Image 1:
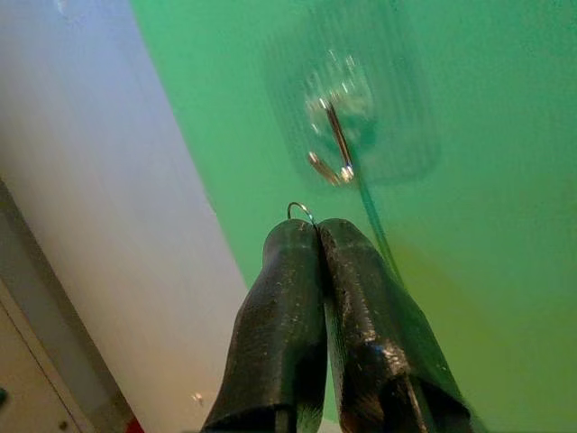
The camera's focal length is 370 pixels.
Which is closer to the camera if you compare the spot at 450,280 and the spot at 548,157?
the spot at 548,157
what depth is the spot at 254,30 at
123 mm
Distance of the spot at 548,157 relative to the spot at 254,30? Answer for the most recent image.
95 mm
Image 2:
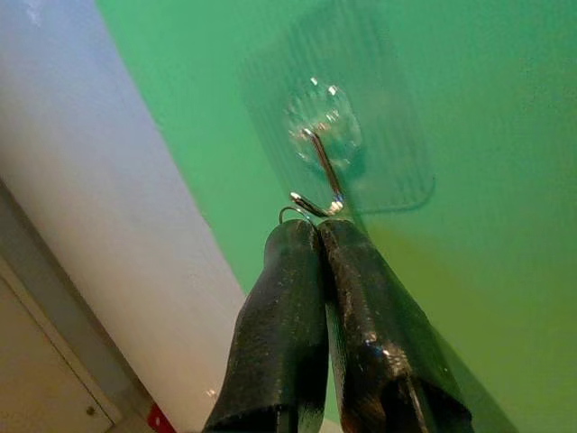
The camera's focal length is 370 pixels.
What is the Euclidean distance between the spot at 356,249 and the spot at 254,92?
61 mm
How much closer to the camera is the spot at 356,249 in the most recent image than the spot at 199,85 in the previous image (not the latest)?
73 mm
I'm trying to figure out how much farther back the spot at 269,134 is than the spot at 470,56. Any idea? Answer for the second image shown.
48 mm
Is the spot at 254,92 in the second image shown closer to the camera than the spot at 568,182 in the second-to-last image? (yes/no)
no
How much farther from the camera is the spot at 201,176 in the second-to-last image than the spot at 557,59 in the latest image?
127 mm
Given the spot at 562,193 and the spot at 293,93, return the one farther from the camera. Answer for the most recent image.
the spot at 293,93
